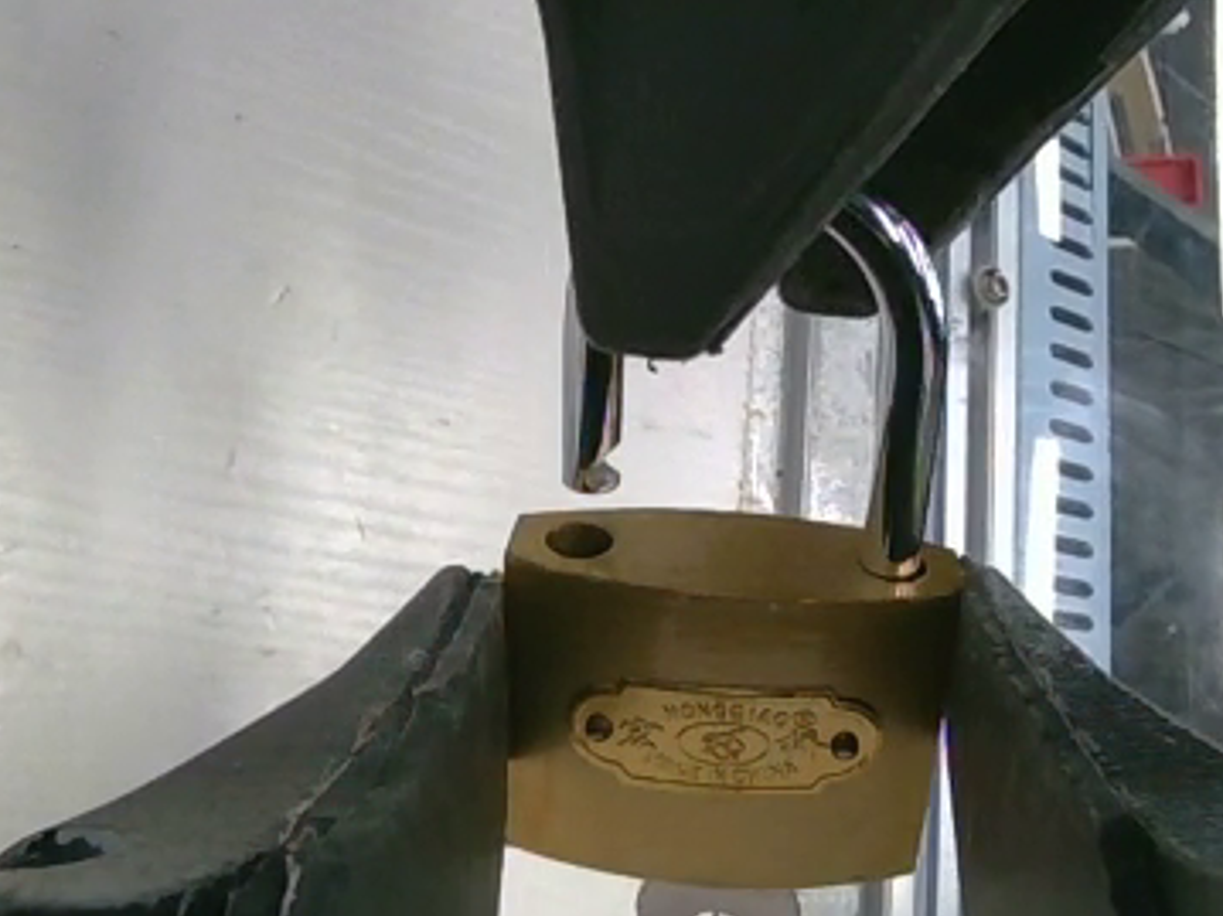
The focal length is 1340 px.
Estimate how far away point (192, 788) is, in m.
0.085
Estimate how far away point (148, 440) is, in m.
0.223
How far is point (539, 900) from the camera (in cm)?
25.2
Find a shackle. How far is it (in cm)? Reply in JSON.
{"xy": [887, 246], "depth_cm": 12.5}
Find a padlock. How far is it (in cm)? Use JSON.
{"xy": [727, 672], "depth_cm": 13.4}
